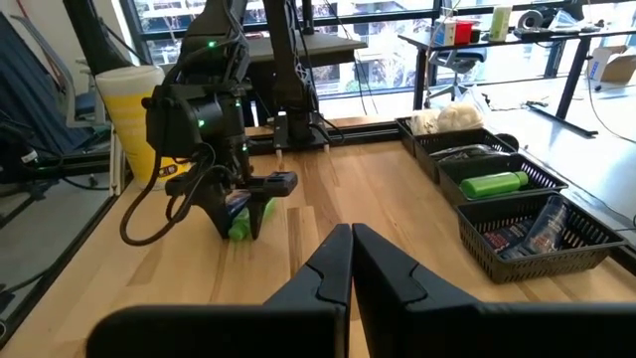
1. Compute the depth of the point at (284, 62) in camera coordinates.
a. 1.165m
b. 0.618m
b.
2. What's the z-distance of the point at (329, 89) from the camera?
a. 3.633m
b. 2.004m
a.
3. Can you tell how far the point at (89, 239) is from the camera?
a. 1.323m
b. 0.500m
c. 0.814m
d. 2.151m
b.
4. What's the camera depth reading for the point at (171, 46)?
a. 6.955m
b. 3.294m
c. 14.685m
b.
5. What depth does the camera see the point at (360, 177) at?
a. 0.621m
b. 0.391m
a.
